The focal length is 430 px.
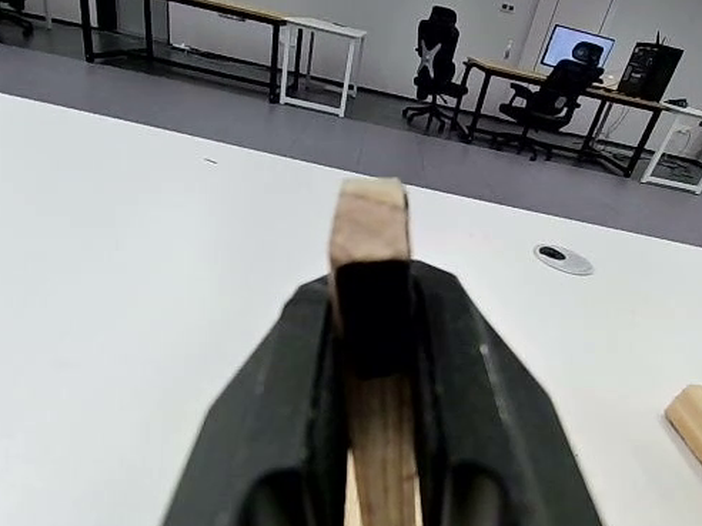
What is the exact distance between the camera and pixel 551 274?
1.317 ft

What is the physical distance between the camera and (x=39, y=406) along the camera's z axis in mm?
196

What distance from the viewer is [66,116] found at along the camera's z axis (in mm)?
504

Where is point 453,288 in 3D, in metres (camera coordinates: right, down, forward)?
(0.019, 0.005, 0.080)

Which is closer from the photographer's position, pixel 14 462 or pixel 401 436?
pixel 401 436

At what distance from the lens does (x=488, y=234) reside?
44.6cm

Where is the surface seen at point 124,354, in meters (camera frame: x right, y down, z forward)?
(-0.121, 0.049, 0.230)

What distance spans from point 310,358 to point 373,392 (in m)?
0.017

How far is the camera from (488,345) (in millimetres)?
68

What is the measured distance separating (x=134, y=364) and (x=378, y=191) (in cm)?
19.9

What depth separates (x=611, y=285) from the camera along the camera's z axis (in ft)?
1.332

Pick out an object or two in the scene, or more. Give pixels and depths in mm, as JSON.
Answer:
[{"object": "short bar", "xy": [374, 220], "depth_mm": 73}]

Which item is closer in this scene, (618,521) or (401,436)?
(401,436)

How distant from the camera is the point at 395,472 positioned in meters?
0.086

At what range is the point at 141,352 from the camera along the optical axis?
0.767 feet

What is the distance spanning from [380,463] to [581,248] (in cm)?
45.0

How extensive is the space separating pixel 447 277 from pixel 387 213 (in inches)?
0.73
